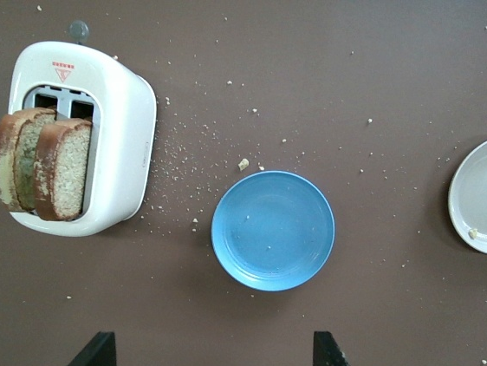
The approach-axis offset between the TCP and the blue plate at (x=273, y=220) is 39.1 centimeters.
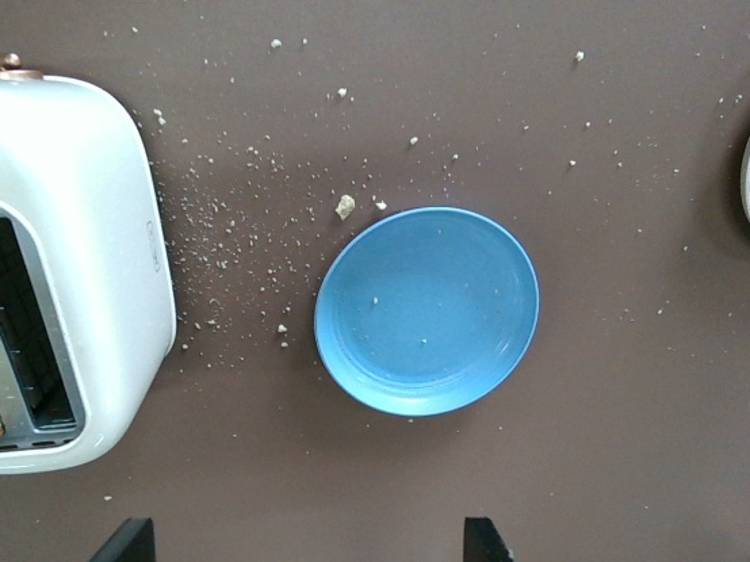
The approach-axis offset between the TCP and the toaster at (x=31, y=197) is 9.9 centimeters.
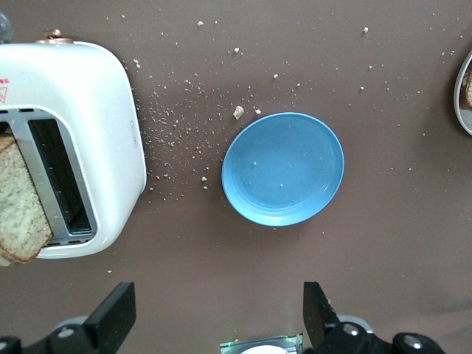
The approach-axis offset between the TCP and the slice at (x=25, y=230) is 10.4 centimeters.
